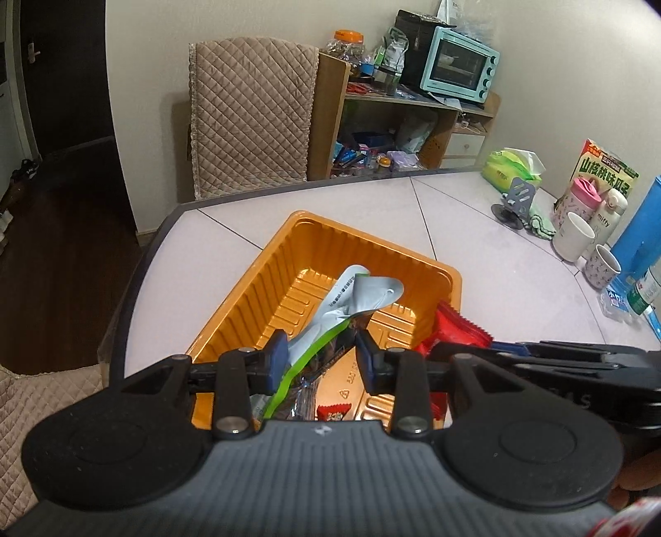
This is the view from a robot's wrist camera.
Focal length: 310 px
Q: Depth of the orange plastic tray seen at <256, 298> from the viewer (centimetres)?
A: 29.7
Q: Which is at a greater distance from the camera, the green-edged silver snack packet seen at <355, 298> or the quilted chair seen at <248, 120>?
A: quilted chair
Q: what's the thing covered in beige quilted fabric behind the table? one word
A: chair
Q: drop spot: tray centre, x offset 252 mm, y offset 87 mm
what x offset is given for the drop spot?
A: the x offset for the drop spot is 252 mm.
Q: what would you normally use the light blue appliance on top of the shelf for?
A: it's normally used for baking, toasting or heating up food.
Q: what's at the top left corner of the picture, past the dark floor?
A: a dark door
